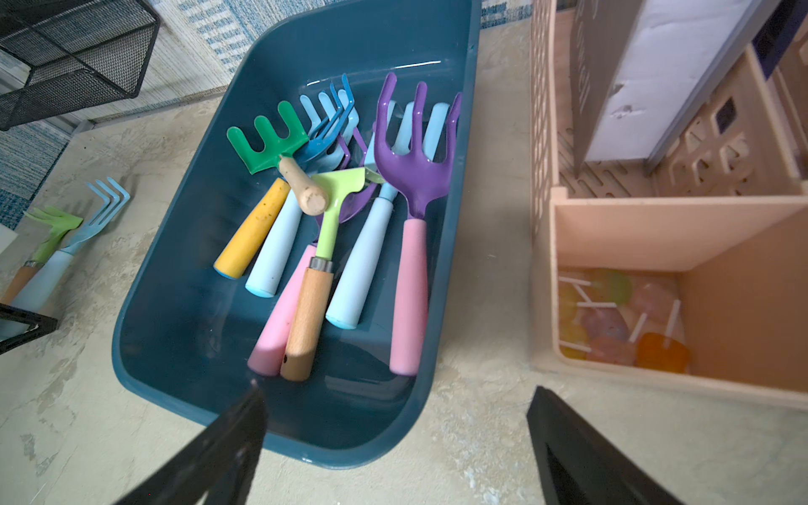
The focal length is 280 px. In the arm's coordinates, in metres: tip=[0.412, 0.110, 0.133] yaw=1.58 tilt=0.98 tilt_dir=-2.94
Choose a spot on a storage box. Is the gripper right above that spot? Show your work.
Storage box: at (730, 244)
Where the gripper would land: (427, 413)
Gap right in the image ≈ 0.145 m
Gap up in the image ≈ 0.066 m
Image right, in the arm's axes = (cos(yaw), sin(yaw)) = (cos(1.58), sin(1.58)) = (-0.009, 1.000)
Image up, in the arm's axes = (-sin(yaw), cos(yaw)) = (-1.000, -0.009)
Move = gap right · image right + gap up · image up = 0.145 · (-0.009, 1.000) + 0.066 · (-1.000, -0.009) = (-0.067, 0.144) m
Target = tip + move = (0.412, 0.110) + (-0.067, 0.144) = (0.345, 0.254) m
Length of the move = √((-0.067)² + 0.144²) = 0.159 m
Lined up (within 0.02 m)? 0.159 ≥ 0.02, so no
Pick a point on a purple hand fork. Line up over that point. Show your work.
Purple hand fork: at (416, 176)
Where the gripper would land: (427, 413)
Gap right in the image ≈ -0.009 m
Gap up in the image ≈ 0.162 m
Image right, in the arm's axes = (cos(yaw), sin(yaw)) = (cos(1.58), sin(1.58)) = (-0.009, 1.000)
Image up, in the arm's axes = (-sin(yaw), cos(yaw)) = (-1.000, -0.009)
Move = gap right · image right + gap up · image up = -0.009 · (-0.009, 1.000) + 0.162 · (-1.000, -0.009) = (-0.162, -0.010) m
Target = tip + move = (0.412, 0.110) + (-0.162, -0.010) = (0.250, 0.100) m
Length of the move = √((-0.162)² + (-0.010)²) = 0.162 m
Lined up to begin with (within 0.02 m)? 0.162 ≥ 0.02, so no
